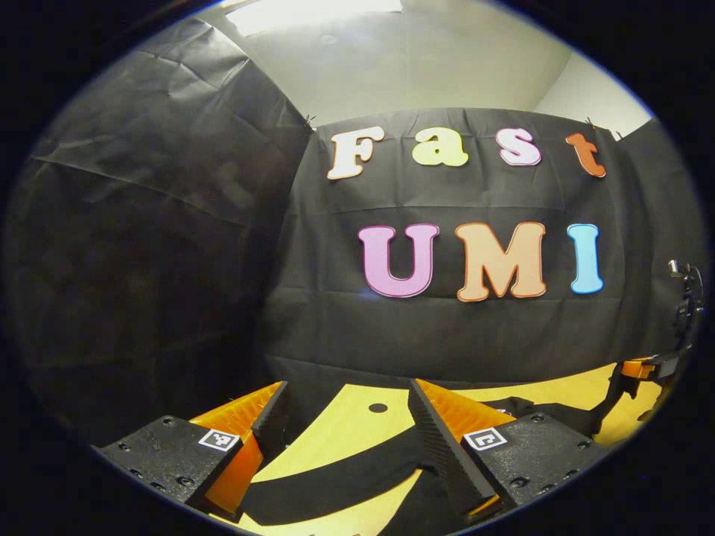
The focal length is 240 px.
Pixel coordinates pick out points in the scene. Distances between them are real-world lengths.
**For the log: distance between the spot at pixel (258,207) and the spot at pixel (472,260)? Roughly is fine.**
Approx. 30 in

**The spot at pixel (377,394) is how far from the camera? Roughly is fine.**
Approx. 24 in

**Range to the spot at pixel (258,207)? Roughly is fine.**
Approx. 30 in

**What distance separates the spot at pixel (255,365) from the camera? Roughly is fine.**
Approx. 34 in

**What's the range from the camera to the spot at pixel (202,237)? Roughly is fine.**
Approx. 20 in

